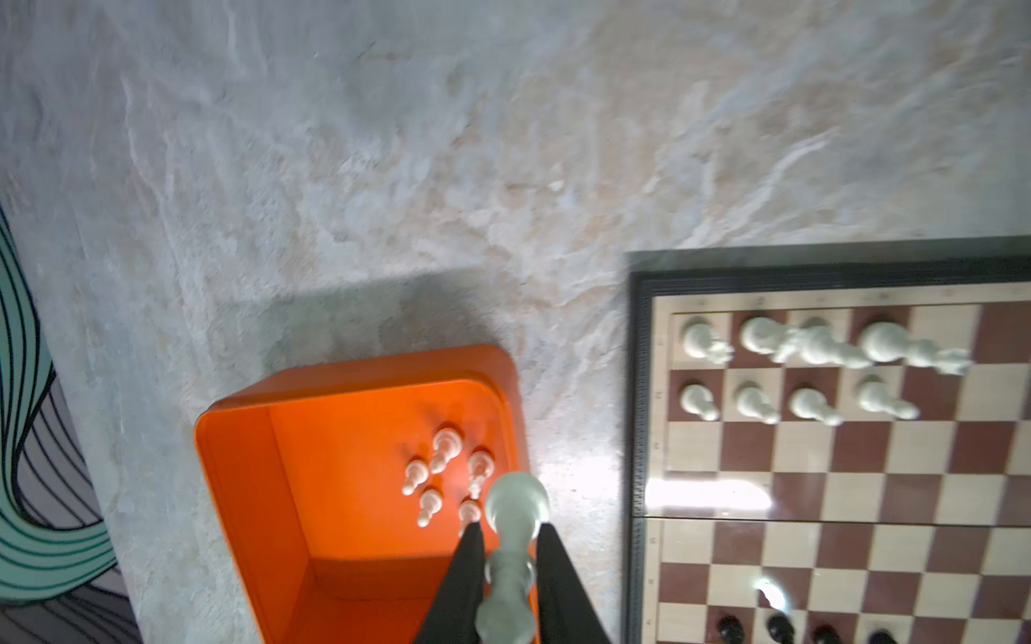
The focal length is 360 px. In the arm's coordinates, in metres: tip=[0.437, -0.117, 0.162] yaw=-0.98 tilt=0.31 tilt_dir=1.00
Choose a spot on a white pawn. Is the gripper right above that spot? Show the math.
White pawn: pixel (696, 396)
Going straight down, the gripper lands at: (505, 541)
Error right in the picture ≈ 0.094 m
Error up in the picture ≈ -0.005 m (measured in the arm's xy plane; from this camera angle, the point appears above the landing spot)
Picture right, in the arm's axes = (cos(yaw), sin(yaw)) = (cos(-0.98), sin(-0.98)) = (0.557, -0.830)
Picture up, in the arm's axes = (-sin(yaw), cos(yaw)) = (0.830, 0.557)
Move = error right * picture right + error up * picture up = 0.094 * (0.557, -0.830) + (-0.005) * (0.830, 0.557) = (0.048, -0.081) m
New position = tip + move = (0.437, -0.117) + (0.048, -0.081) = (0.485, -0.198) m
Length of the move = sqrt(0.048^2 + (-0.081)^2) = 0.094 m
Lined up (within 0.02 m)? 0.094 >= 0.02, so no
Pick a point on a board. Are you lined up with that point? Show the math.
Board: pixel (875, 515)
Going straight down, the gripper lands at: (505, 541)
Error right in the picture ≈ 0.208 m
Error up in the picture ≈ -0.074 m (measured in the arm's xy plane; from this camera angle, the point appears above the landing spot)
Picture right, in the arm's axes = (cos(yaw), sin(yaw)) = (cos(-0.98), sin(-0.98)) = (0.557, -0.830)
Picture up, in the arm's axes = (-sin(yaw), cos(yaw)) = (0.830, 0.557)
Move = error right * picture right + error up * picture up = 0.208 * (0.557, -0.830) + (-0.074) * (0.830, 0.557) = (0.054, -0.214) m
New position = tip + move = (0.437, -0.117) + (0.054, -0.214) = (0.491, -0.331) m
Length of the move = sqrt(0.054^2 + (-0.214)^2) = 0.221 m
Lined up (within 0.02 m)? 0.221 >= 0.02, so no
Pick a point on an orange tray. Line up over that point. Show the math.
Orange tray: pixel (309, 444)
Going straight down, the gripper lands at: (505, 541)
Error right in the picture ≈ -0.162 m
Error up in the picture ≈ -0.056 m (measured in the arm's xy plane; from this camera angle, the point appears above the landing spot)
Picture right, in the arm's axes = (cos(yaw), sin(yaw)) = (cos(-0.98), sin(-0.98)) = (0.557, -0.830)
Picture up, in the arm's axes = (-sin(yaw), cos(yaw)) = (0.830, 0.557)
Move = error right * picture right + error up * picture up = -0.162 * (0.557, -0.830) + (-0.056) * (0.830, 0.557) = (-0.137, 0.103) m
New position = tip + move = (0.437, -0.117) + (-0.137, 0.103) = (0.300, -0.014) m
Length of the move = sqrt((-0.137)^2 + 0.103^2) = 0.171 m
Lined up before the move (within 0.02 m)? 0.171 >= 0.02, so no
